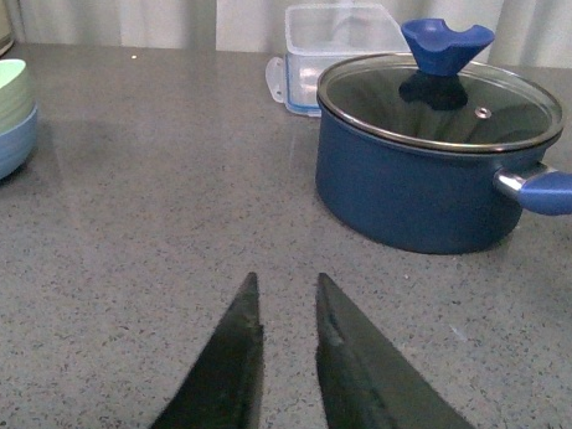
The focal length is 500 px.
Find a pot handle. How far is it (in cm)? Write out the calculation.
Pixel: (545, 190)
Edges: (560, 214), (566, 172)
Apparent span = sqrt((566 - 560)^2 + (214 - 172)^2) = 42 px
Actual span: about 2.4 cm
Distance = focal length * actual span / apparent span = 500 * 2.4 / 42 = 28.6 cm
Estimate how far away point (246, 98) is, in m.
0.586
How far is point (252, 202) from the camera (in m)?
0.398
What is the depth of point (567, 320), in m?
0.291
